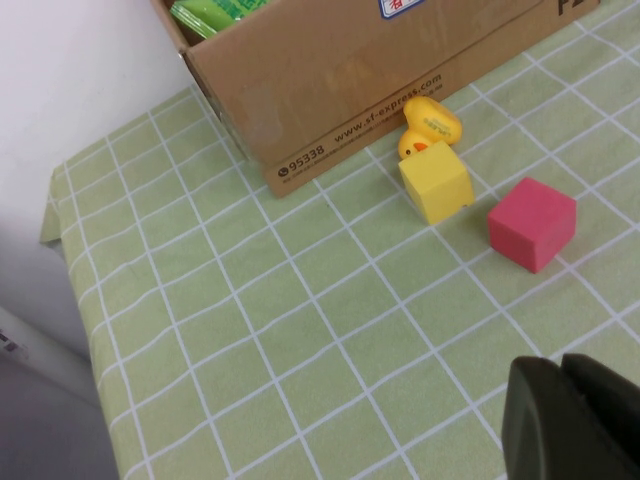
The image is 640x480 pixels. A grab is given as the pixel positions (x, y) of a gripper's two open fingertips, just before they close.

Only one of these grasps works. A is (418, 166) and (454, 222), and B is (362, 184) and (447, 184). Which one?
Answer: A

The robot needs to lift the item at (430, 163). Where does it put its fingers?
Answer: [[400, 210], [475, 174]]

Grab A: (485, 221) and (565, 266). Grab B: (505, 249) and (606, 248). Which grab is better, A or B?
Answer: A

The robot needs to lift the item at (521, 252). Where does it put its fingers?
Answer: [[488, 201], [580, 272]]

